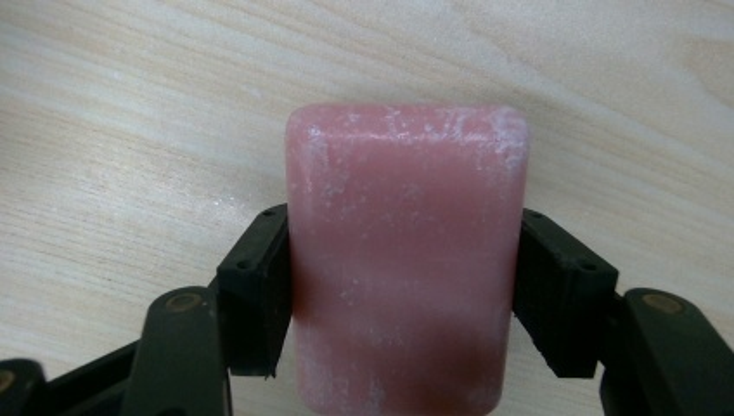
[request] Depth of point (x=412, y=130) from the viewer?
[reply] 7.1 cm
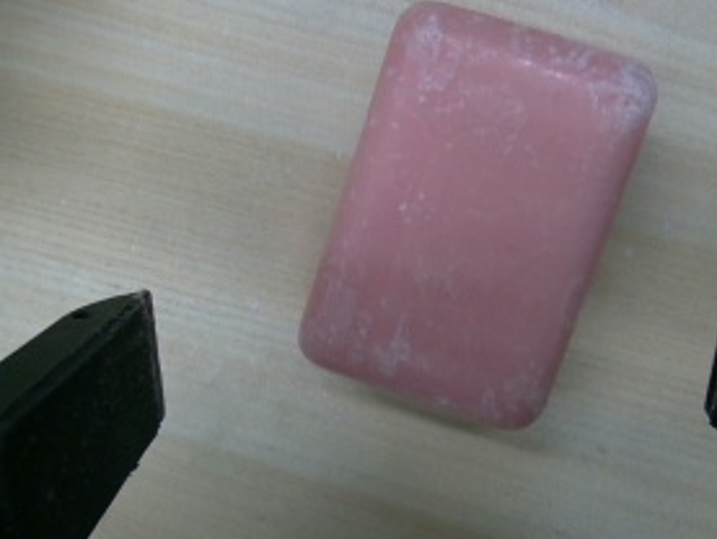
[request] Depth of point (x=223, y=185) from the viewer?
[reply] 14.5 cm
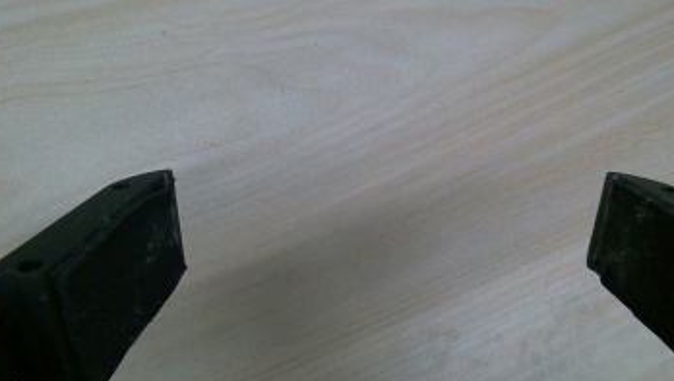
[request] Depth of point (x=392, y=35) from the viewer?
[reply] 15.6 cm
